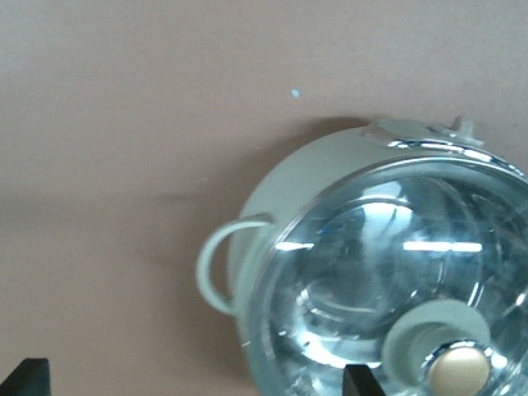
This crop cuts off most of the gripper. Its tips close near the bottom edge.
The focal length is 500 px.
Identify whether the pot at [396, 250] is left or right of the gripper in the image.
right
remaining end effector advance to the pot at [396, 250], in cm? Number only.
24.8
